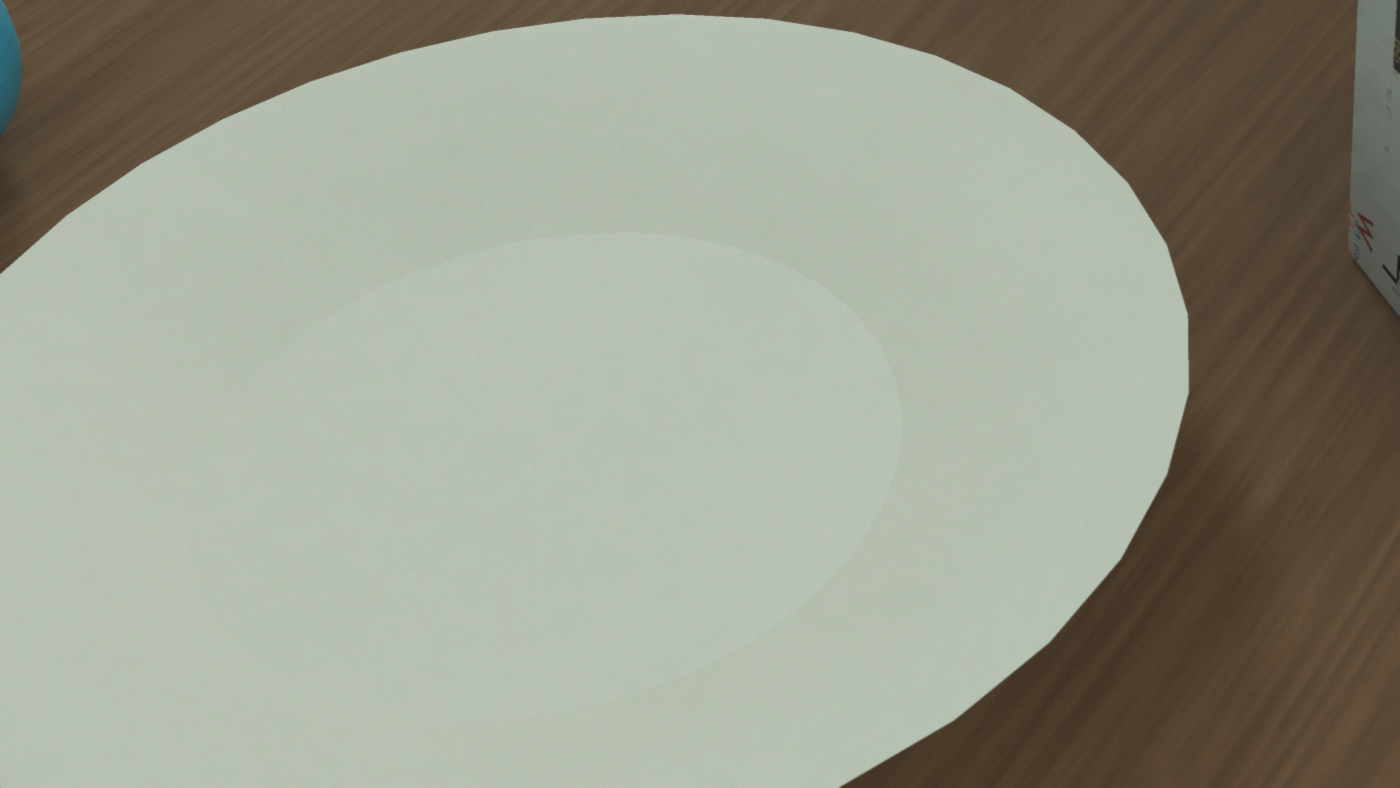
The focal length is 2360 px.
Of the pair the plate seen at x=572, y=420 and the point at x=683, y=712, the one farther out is the plate seen at x=572, y=420.
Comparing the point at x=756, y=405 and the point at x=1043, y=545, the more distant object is the point at x=756, y=405.
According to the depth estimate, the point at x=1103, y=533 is 286 mm from the camera.
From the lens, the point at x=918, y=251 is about 352 mm away.
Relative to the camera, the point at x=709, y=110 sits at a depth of 382 mm.
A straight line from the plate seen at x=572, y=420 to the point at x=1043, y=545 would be 81 mm long.
